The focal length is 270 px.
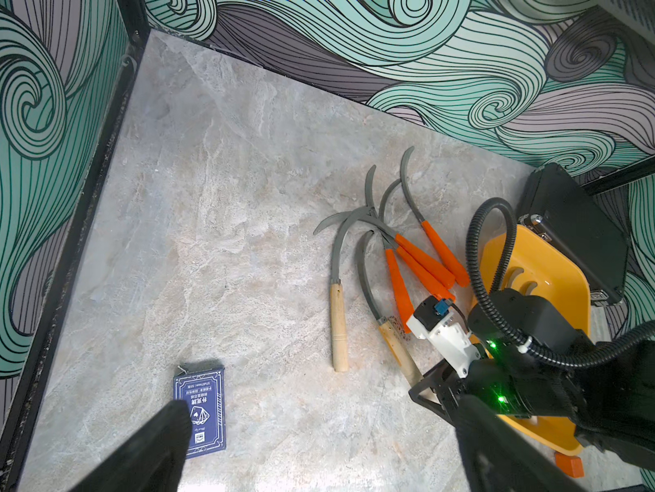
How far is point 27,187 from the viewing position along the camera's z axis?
31.3cm

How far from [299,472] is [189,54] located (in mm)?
652

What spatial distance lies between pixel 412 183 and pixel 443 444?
459 mm

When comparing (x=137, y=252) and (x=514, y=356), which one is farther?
(x=137, y=252)

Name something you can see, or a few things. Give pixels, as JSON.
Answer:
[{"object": "small orange cube", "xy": [568, 464]}]

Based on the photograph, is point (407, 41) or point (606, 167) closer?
point (407, 41)

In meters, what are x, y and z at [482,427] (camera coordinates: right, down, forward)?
(0.045, 0.050, 0.080)

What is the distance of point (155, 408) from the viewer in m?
0.341

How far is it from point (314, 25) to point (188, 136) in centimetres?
28.5

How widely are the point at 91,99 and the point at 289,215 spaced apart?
1.103 feet

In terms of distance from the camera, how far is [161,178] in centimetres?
41.5

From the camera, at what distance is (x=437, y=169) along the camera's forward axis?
2.073 ft

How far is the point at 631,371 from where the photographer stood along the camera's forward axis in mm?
222

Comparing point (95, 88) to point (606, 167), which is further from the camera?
point (606, 167)

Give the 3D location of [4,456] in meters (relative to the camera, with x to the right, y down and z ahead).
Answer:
(-0.383, 0.233, 0.313)

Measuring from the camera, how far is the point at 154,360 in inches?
13.92

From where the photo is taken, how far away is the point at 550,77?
22.14 inches

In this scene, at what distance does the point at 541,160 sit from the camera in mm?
775
